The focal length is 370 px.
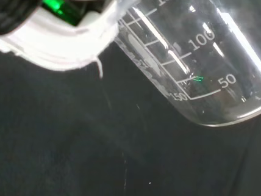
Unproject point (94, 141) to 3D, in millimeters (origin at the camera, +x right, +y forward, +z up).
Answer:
(-29, 308, -36)

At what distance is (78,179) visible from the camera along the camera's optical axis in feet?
0.979

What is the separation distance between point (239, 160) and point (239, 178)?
0.070 ft

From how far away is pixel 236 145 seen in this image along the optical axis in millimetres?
447

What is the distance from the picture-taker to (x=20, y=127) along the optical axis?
266mm

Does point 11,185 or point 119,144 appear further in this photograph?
point 119,144

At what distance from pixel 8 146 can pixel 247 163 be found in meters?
0.311

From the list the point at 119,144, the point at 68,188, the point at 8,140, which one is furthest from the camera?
the point at 119,144

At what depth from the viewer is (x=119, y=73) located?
1.062 feet

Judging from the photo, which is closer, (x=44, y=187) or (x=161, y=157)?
(x=44, y=187)

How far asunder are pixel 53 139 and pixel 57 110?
2.2 cm

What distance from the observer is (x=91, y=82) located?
0.305 m

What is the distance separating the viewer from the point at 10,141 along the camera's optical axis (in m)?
0.262

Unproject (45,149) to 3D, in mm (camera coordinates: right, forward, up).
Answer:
(-62, 279, -38)

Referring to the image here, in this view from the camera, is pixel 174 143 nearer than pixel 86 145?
No

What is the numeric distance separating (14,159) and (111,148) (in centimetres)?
8.4

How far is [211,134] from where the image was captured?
413 mm

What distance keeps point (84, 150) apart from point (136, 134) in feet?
0.188

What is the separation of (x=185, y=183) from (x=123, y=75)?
0.138m

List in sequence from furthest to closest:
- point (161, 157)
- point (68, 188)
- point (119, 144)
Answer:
point (161, 157) > point (119, 144) > point (68, 188)

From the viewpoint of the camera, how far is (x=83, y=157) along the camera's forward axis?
0.301 m

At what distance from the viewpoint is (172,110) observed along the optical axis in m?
0.369

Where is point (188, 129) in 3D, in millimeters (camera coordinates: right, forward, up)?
(61, 387, -33)
